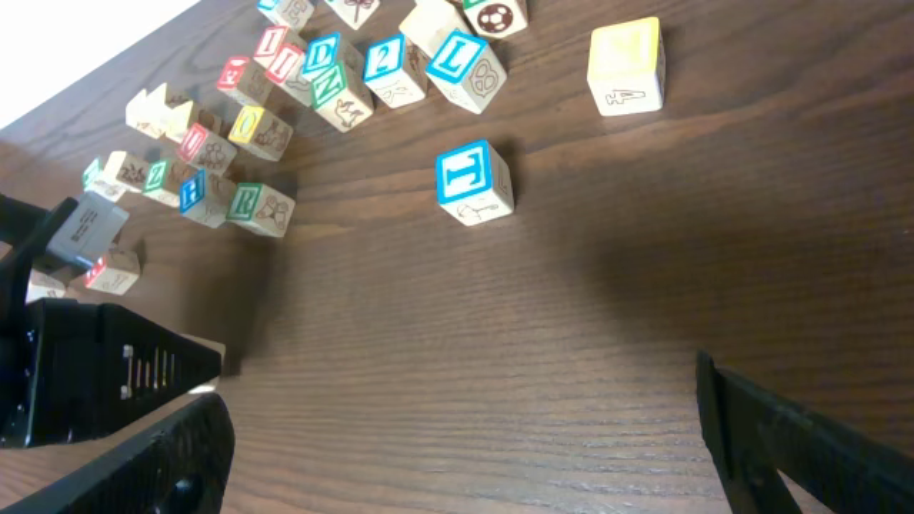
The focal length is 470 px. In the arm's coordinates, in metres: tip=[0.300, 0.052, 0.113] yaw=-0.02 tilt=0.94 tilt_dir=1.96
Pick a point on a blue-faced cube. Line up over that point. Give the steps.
Blue-faced cube: at (471, 169)
Spot straight below the gripper: (590, 440)
Gap right in the image ≈ -0.038 m
Gap up in the image ≈ 0.126 m
Image right, in the arm's axes = (cos(yaw), sin(yaw)) = (cos(-0.02), sin(-0.02)) = (1.000, -0.020)
Image up, in the arm's axes = (-sin(yaw), cos(yaw)) = (0.020, 1.000)
Move = gap right · image right + gap up · image up = -0.038 · (1.000, -0.020) + 0.126 · (0.020, 1.000) = (-0.035, 0.127) m
Target = tip + move = (0.300, 0.052) + (-0.035, 0.127) = (0.265, 0.179) m
Distance to move = √((-0.035)² + 0.127²) = 0.132 m
Lined up already (within 0.02 m)? 0.132 ≥ 0.02, so no
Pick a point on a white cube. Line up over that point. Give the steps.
White cube: at (394, 59)
Spot straight below the gripper: (590, 440)
Gap right in the image ≈ -0.087 m
Gap up in the image ≈ 0.219 m
Image right, in the arm's axes = (cos(yaw), sin(yaw)) = (cos(-0.02), sin(-0.02)) = (1.000, -0.020)
Image up, in the arm's axes = (-sin(yaw), cos(yaw)) = (0.020, 1.000)
Move = gap right · image right + gap up · image up = -0.087 · (1.000, -0.020) + 0.219 · (0.020, 1.000) = (-0.083, 0.221) m
Target = tip + move = (0.300, 0.052) + (-0.083, 0.221) = (0.217, 0.273) m
Distance to move = √((-0.083)² + 0.221²) = 0.236 m
Lined up already (within 0.02 m)? 0.236 ≥ 0.02, so no
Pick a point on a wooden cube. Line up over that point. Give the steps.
Wooden cube: at (262, 209)
Spot straight below the gripper: (590, 440)
Gap right in the image ≈ -0.199 m
Gap up in the image ≈ 0.146 m
Image right, in the arm's axes = (cos(yaw), sin(yaw)) = (cos(-0.02), sin(-0.02)) = (1.000, -0.020)
Image up, in the arm's axes = (-sin(yaw), cos(yaw)) = (0.020, 1.000)
Move = gap right · image right + gap up · image up = -0.199 · (1.000, -0.020) + 0.146 · (0.020, 1.000) = (-0.196, 0.150) m
Target = tip + move = (0.300, 0.052) + (-0.196, 0.150) = (0.104, 0.202) m
Distance to move = √((-0.196)² + 0.150²) = 0.247 m
Lined up already (within 0.02 m)? 0.247 ≥ 0.02, so no
